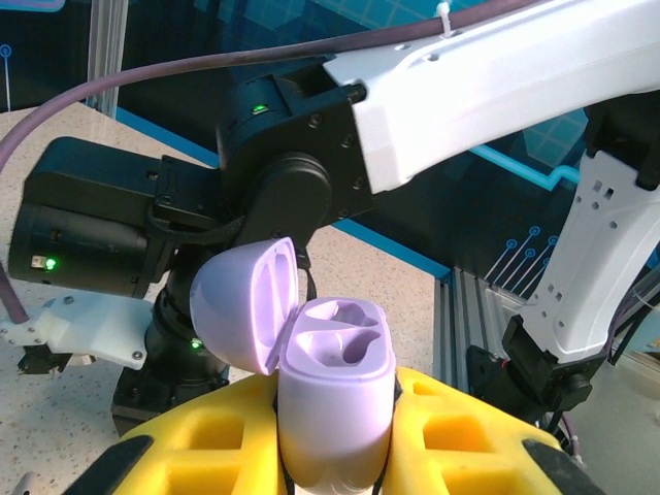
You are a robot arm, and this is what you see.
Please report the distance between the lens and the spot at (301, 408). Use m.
Roughly 0.063 m
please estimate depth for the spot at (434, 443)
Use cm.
Roughly 6.9 cm
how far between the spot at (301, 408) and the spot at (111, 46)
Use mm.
Roughly 818 mm
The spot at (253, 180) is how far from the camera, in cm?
Roughly 16.9 cm
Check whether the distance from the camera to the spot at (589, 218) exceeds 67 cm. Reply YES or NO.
NO
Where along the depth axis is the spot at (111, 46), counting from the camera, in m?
Roughly 0.689 m
